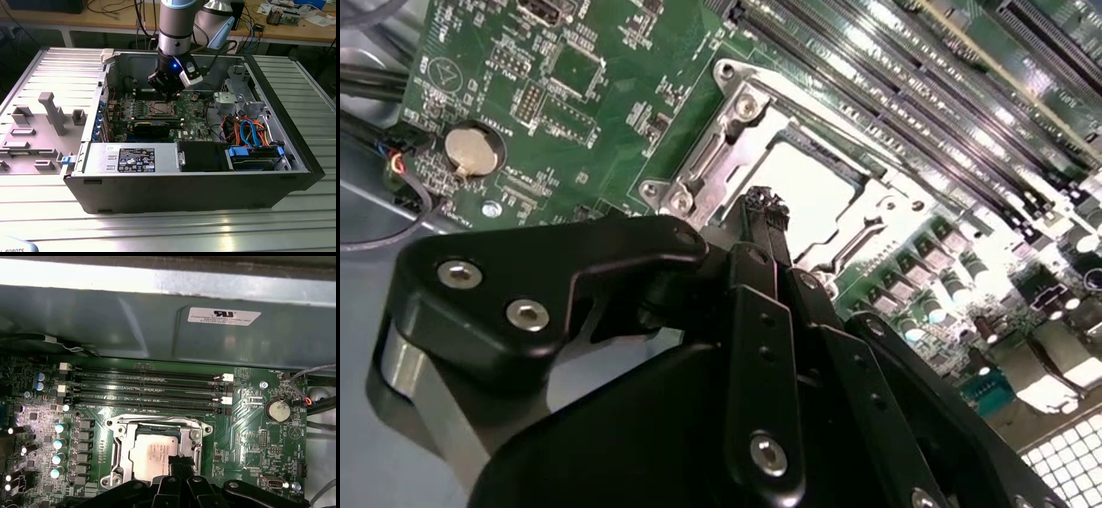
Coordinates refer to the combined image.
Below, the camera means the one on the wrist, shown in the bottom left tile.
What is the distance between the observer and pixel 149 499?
0.327 feet

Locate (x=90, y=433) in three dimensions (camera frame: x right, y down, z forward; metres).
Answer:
(-0.073, 0.046, 0.195)

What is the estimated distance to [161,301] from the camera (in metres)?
0.08

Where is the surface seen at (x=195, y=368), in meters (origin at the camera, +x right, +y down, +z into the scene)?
(0.027, -0.016, 0.201)

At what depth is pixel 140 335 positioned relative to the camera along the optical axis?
131mm

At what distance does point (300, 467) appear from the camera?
7.65 inches

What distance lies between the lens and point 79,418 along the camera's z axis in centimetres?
19.9

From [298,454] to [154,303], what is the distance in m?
0.20

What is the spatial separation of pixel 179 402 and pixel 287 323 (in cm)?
12.1

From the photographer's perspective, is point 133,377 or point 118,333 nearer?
point 118,333

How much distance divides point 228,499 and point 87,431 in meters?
0.14

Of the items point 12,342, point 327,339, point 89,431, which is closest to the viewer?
point 327,339

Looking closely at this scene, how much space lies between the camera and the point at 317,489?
209 millimetres

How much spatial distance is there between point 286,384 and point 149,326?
157mm

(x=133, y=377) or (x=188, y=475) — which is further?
(x=133, y=377)

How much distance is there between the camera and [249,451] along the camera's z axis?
0.20 m

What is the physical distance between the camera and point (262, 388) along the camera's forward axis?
202 millimetres
